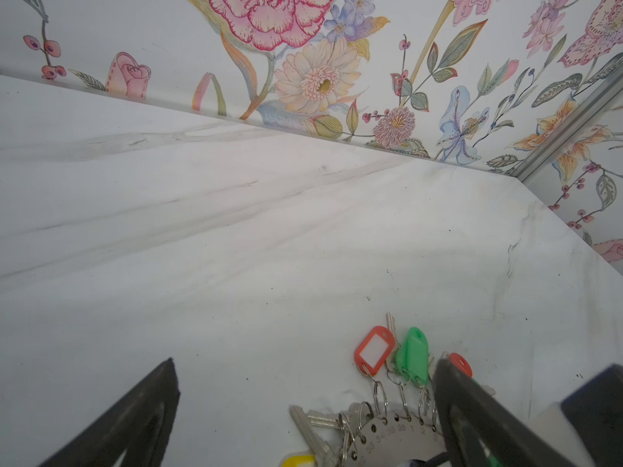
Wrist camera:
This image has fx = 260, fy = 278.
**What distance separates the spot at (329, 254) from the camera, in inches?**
That's 11.2 in.

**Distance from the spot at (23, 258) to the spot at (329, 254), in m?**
It's about 0.245 m.

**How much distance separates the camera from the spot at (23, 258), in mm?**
178 mm.

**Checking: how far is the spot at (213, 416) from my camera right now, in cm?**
Around 16.3 cm.

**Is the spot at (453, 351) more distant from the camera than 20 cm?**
Yes.

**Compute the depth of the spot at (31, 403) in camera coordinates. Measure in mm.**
The camera is 138 mm from the spot at (31, 403).

